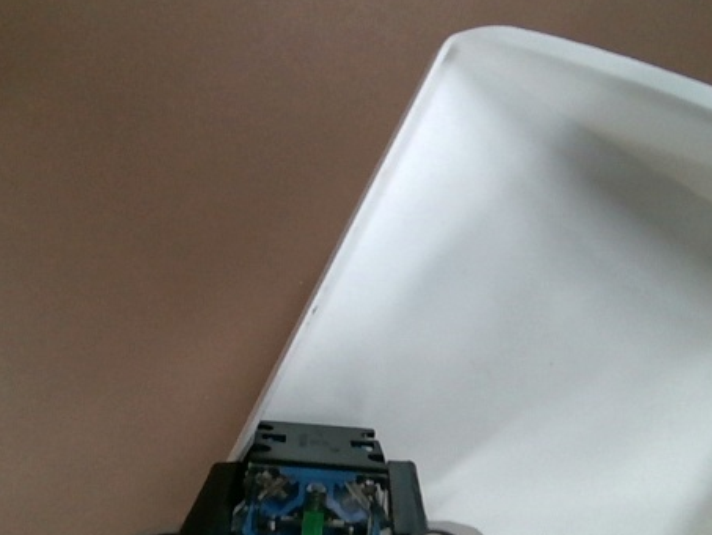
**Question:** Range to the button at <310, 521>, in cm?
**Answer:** 12.7cm, roughly.

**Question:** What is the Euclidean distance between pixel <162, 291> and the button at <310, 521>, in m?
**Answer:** That's roughly 0.268m.

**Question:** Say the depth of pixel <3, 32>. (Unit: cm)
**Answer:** Estimated at 33.9cm.

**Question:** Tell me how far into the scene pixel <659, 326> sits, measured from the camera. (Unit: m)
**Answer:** Close to 0.178m.

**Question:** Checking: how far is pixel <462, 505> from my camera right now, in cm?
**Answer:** It's about 17.5cm away.

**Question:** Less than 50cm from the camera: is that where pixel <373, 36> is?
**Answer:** yes

